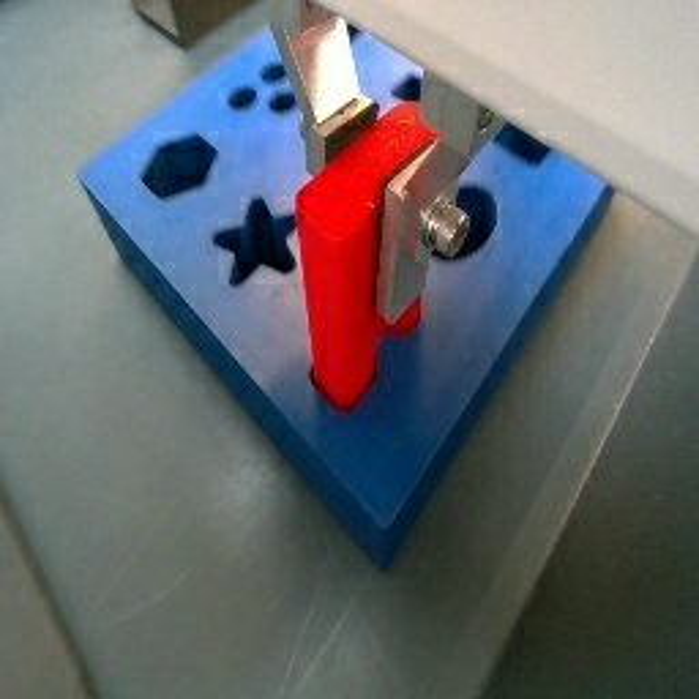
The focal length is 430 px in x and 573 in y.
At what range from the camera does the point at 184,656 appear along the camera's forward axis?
179 millimetres

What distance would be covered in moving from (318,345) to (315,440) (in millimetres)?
31

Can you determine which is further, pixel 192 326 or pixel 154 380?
pixel 154 380

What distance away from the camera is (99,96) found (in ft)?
1.195

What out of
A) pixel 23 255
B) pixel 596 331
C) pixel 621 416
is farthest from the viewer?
pixel 23 255

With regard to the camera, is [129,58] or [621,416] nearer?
[621,416]

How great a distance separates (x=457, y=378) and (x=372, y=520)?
5.5cm

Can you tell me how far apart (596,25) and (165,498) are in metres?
0.212

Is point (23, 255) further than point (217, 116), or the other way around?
point (23, 255)

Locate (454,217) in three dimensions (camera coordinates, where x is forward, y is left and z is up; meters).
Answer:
(0.109, -0.029, 0.026)

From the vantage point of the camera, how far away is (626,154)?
0.063 meters

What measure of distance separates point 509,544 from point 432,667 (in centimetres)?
5.3

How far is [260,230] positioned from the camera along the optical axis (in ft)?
0.756

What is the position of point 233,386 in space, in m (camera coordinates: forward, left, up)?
(0.218, 0.055, -0.013)

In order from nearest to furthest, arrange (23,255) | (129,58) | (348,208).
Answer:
(348,208), (23,255), (129,58)

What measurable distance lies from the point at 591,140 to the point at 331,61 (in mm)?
83

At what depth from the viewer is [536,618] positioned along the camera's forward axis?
0.177 meters

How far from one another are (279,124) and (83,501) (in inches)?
7.26

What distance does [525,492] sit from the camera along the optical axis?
200mm

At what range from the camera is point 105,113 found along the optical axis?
1.161 feet

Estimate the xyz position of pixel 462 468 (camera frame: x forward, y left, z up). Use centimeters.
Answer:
(20.7, -5.9, -4.2)

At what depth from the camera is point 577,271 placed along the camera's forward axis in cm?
25.3

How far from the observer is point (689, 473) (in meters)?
0.199
